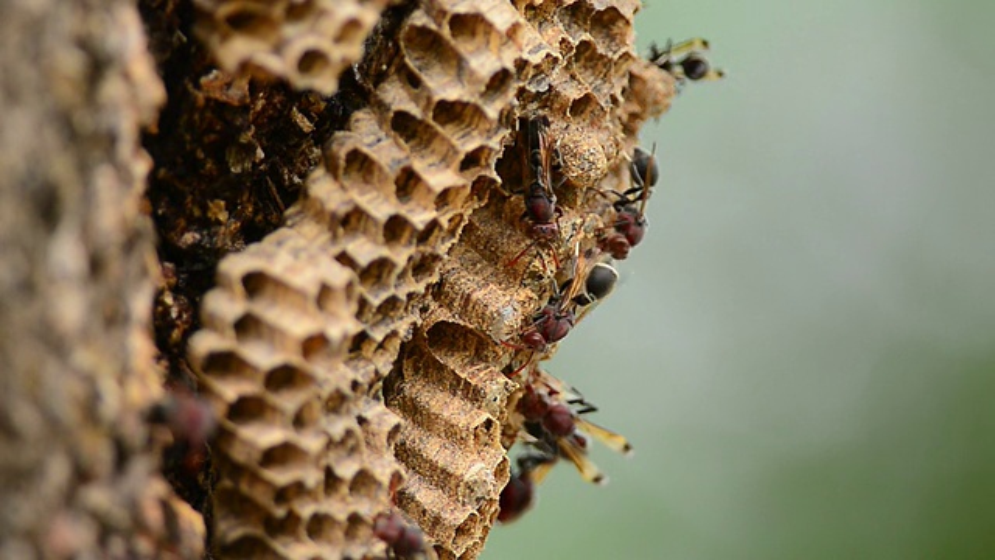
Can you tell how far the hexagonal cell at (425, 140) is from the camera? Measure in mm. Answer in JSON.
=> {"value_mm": 131}
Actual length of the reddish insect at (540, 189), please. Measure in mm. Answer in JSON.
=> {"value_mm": 11}
